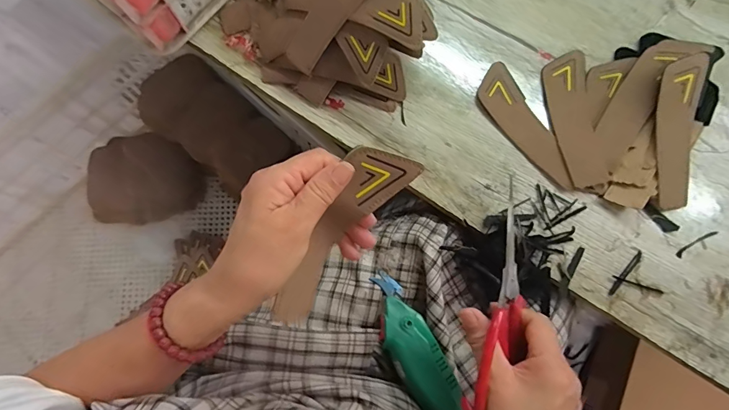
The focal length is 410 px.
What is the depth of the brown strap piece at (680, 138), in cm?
41.5
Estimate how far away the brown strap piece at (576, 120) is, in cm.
44.1
